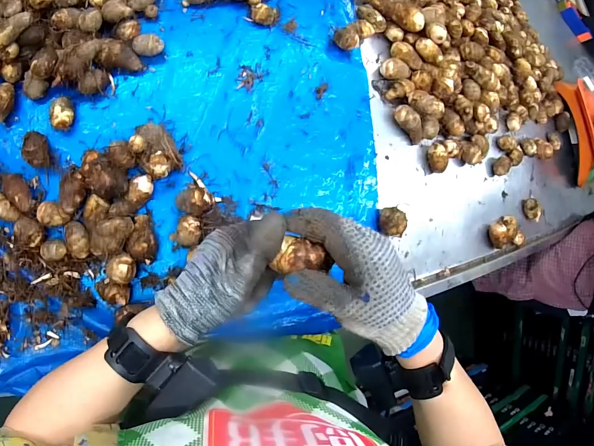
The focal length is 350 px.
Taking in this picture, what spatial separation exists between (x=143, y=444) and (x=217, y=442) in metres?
0.050

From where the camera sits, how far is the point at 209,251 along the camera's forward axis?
250 millimetres

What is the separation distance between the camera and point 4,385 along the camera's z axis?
1.044ft

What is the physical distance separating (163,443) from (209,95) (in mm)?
432

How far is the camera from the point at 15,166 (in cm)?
36.5

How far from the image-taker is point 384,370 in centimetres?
29.5

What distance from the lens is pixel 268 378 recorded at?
0.302 m

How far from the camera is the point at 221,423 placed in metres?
0.211

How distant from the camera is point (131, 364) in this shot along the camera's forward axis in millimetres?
220

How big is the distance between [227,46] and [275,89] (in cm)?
9.9

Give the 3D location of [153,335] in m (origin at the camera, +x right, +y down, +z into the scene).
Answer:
(-0.105, 0.083, 0.229)

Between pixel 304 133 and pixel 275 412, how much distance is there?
0.381 m

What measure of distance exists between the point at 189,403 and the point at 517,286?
0.842 metres

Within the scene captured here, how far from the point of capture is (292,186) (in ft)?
1.607

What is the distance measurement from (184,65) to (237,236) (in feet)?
1.074

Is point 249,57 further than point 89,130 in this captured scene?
Yes

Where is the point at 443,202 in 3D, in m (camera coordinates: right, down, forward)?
(0.259, -0.040, 0.569)

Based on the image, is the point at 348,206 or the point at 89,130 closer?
the point at 89,130

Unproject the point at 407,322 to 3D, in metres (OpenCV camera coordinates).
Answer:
(0.090, 0.076, 0.259)

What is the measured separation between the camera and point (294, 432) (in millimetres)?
211
